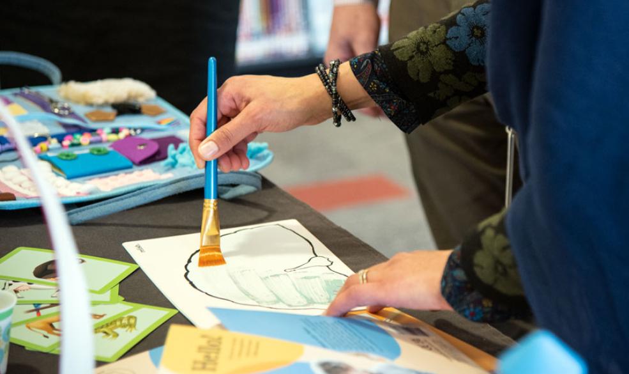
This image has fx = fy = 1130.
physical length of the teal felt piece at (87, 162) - 10.8 centimeters.
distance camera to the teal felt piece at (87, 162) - 133.9 centimeters.
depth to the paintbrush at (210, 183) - 116.9 centimeters.
